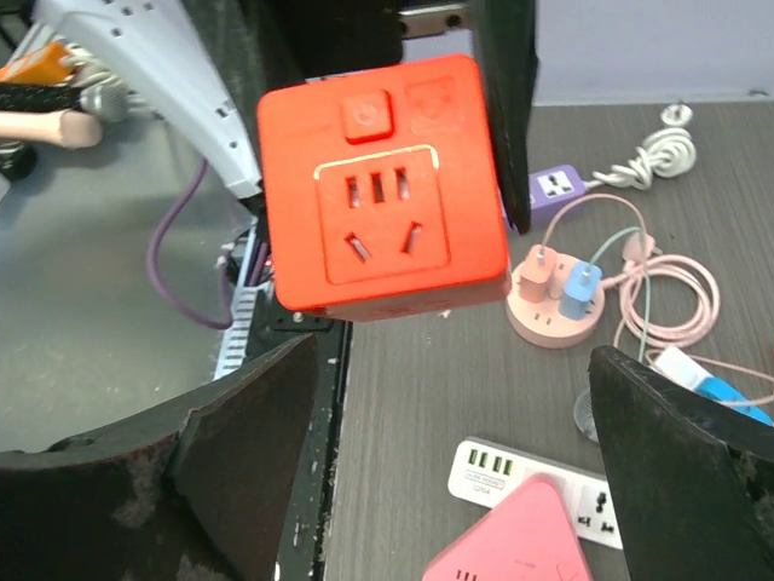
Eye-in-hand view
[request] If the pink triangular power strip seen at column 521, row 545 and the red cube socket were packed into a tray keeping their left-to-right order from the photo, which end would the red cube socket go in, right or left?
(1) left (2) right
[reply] (1)
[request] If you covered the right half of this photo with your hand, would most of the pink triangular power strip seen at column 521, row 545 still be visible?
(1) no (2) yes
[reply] (1)
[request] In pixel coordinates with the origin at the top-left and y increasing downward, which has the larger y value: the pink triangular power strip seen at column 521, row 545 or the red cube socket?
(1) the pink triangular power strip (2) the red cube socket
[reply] (1)
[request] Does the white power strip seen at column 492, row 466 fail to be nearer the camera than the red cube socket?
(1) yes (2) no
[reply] (1)
